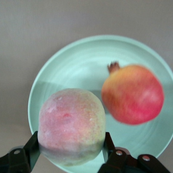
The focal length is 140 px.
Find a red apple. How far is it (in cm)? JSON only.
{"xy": [132, 93], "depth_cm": 15.3}
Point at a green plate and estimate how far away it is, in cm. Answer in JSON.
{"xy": [74, 68], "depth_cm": 20.9}
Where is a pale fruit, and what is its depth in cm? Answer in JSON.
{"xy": [71, 126], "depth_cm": 11.4}
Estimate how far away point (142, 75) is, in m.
0.16
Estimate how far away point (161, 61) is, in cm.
19.4
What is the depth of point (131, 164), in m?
0.10
